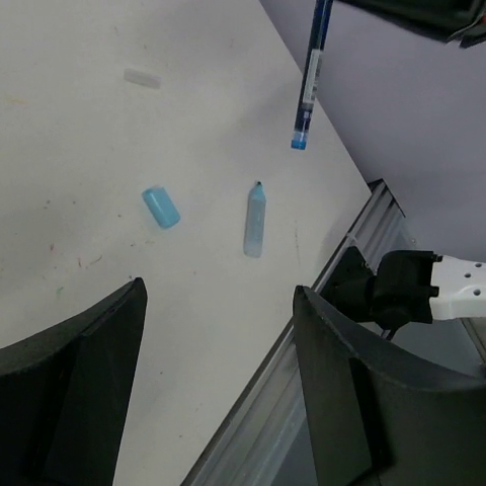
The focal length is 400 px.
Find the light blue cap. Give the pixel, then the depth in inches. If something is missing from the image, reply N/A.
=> [161, 207], 16.2 inches
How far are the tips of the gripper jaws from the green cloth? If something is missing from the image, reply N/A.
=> N/A
